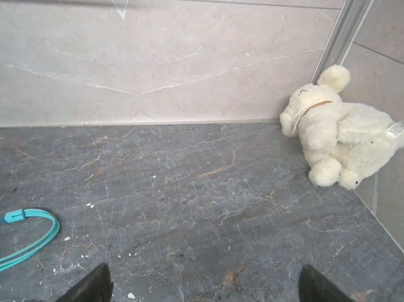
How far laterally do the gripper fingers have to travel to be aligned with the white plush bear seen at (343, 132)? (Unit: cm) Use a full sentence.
To line the gripper up with the white plush bear seen at (343, 132), it needs to move 22.5cm to the right.
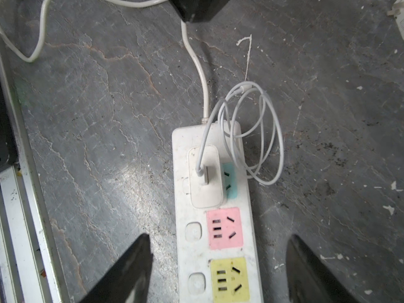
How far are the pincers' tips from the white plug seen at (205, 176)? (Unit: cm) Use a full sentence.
Distance from the claw tips to the white plug seen at (205, 176) is estimated at 6.4cm.
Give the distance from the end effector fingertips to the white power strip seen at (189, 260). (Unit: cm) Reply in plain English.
Straight-line range from the fingertips to the white power strip seen at (189, 260): 13.4cm.
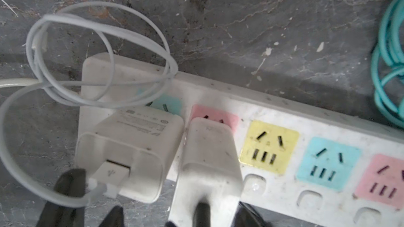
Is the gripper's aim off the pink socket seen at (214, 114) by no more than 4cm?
Yes.
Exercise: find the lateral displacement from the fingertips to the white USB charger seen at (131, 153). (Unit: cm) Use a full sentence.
The sideways correction needed to align the end effector with the white USB charger seen at (131, 153) is 2.2cm to the left.
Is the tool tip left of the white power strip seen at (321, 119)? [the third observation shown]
Yes.
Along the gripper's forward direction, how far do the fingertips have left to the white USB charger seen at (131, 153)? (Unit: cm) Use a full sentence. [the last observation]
The approach-axis offset between the TCP and the white USB charger seen at (131, 153) is 1.9cm.
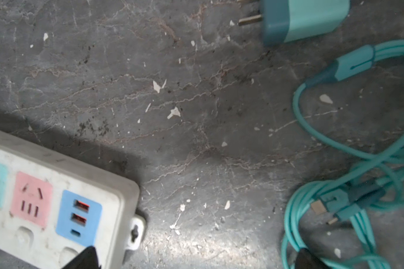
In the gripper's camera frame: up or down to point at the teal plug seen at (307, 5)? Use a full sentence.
In this camera frame, the fingers aim at the teal plug seen at (307, 5) once they move up.
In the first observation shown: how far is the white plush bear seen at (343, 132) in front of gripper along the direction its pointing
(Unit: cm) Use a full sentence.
The axial distance from the jaws to the white plush bear seen at (343, 132) is 23.0cm.
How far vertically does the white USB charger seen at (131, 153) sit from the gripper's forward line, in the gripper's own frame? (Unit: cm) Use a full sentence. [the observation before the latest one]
In the tool frame, the up-or-down offset from the tool line to the white USB charger seen at (131, 153) is 1.6cm up.
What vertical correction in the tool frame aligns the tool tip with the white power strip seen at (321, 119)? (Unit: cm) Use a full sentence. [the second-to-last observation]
In the wrist view, the vertical jog that puts the tool tip in line with the white power strip seen at (321, 119) is 0.5cm up.
